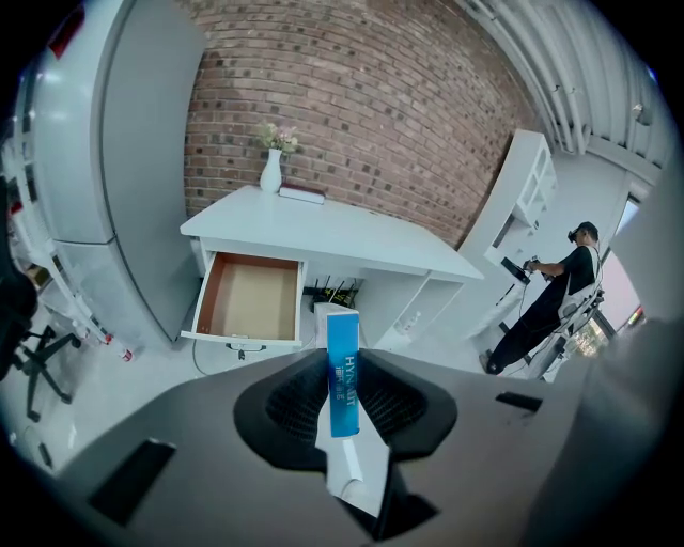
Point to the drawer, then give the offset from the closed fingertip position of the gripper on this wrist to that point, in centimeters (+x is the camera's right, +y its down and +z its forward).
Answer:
(248, 302), offset (-34.6, 5.9, 43.9)

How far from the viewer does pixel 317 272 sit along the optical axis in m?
1.178

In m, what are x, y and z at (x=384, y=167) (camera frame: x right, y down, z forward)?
(0.284, -0.682, 0.923)

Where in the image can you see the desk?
[322, 230]

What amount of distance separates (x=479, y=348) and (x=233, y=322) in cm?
223.4

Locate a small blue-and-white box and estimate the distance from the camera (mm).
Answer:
(342,364), 99 mm

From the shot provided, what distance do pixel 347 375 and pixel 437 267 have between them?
67.0 cm

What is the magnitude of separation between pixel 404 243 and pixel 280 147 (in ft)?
2.505

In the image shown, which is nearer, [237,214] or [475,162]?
[237,214]

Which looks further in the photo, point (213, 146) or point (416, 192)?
point (416, 192)

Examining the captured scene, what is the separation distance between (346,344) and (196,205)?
1.244 m

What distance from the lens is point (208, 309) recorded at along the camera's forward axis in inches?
17.79

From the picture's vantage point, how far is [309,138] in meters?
0.738

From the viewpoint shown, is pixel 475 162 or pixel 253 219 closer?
pixel 253 219

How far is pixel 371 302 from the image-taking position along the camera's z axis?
3.829 feet

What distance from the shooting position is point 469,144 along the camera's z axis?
2.895 feet

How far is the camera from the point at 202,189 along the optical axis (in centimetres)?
74.6

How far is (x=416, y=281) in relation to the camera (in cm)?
75.5

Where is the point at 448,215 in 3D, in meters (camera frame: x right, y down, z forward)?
(0.989, -0.525, 1.283)

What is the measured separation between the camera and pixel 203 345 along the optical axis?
775mm

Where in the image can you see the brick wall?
(374,119)
